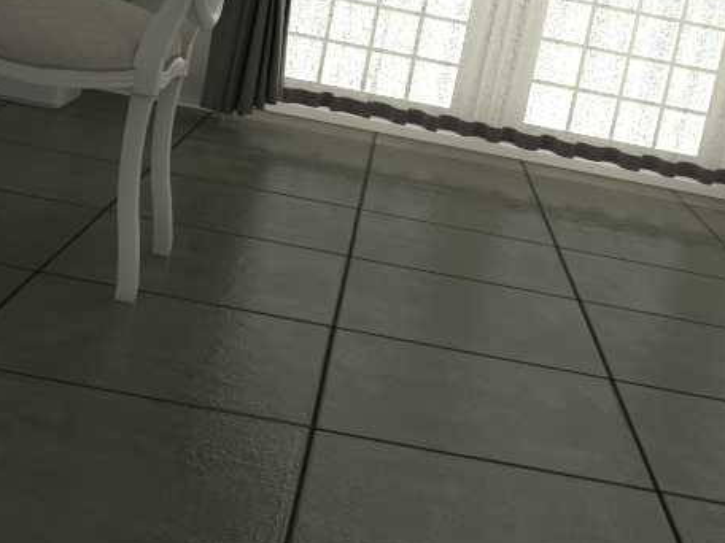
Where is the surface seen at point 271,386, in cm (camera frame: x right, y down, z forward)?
(-16, 20, 250)

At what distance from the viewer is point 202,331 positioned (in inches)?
107

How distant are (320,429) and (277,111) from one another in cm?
330

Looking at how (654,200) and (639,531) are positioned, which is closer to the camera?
(639,531)

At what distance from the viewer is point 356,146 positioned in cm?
510

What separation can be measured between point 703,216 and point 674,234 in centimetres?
49

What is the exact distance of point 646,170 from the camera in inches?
217

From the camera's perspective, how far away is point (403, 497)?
2.14 m

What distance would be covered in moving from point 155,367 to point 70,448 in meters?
0.41

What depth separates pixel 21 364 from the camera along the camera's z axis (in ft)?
7.82

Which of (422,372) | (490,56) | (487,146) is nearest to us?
(422,372)

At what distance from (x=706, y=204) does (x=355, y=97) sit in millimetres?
1414

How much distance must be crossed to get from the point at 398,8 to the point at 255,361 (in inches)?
109

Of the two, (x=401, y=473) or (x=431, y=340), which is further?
(x=431, y=340)

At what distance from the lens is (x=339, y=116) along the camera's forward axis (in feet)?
18.1

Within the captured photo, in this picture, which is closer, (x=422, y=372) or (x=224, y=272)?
(x=422, y=372)

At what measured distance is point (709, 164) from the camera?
5.14 meters

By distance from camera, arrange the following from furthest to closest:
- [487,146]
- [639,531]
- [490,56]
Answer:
[487,146] > [490,56] > [639,531]

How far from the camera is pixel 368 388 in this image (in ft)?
8.48

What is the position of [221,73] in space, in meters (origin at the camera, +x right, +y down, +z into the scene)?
(-0.50, -0.71, 5.00)

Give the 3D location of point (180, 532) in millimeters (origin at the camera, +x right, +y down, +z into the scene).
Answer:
(-239, 344, 1895)

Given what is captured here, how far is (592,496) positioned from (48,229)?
59.7 inches

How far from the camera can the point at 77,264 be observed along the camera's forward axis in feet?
9.86
